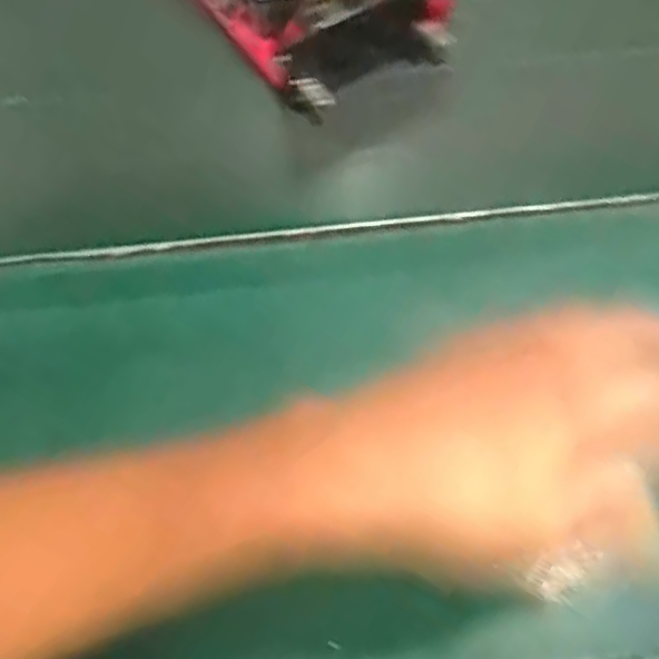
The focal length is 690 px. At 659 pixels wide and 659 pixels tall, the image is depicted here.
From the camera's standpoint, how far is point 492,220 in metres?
0.457

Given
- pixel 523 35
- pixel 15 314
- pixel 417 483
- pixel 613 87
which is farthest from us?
pixel 523 35

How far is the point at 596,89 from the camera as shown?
59.9cm

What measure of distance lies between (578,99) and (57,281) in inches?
17.58

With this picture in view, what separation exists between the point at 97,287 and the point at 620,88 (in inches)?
17.82

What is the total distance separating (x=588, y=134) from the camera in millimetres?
608

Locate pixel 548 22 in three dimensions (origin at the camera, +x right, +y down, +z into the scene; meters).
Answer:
(0.256, -0.349, 0.826)

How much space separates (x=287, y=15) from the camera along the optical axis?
20.86 inches

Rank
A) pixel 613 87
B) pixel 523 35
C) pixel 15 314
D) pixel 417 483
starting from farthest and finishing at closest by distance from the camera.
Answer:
pixel 523 35 → pixel 613 87 → pixel 15 314 → pixel 417 483

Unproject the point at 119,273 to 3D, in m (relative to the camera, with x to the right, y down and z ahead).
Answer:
(-0.122, -0.030, 0.430)

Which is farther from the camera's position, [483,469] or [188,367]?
[188,367]

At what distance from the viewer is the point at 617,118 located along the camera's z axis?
1.960 feet

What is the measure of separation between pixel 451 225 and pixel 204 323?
170 millimetres

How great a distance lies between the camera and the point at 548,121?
2.017 ft

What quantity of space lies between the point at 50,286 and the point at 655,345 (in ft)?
1.080

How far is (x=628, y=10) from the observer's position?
2.683 ft

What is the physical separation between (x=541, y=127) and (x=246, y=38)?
0.258 m

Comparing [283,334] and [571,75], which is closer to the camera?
[283,334]

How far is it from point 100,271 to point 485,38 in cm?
59.8

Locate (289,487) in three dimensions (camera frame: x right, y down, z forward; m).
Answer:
(-0.012, 0.051, 0.220)

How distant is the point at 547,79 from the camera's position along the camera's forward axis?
1.989 feet

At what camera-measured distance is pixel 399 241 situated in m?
0.456

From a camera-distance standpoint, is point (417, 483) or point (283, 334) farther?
point (283, 334)
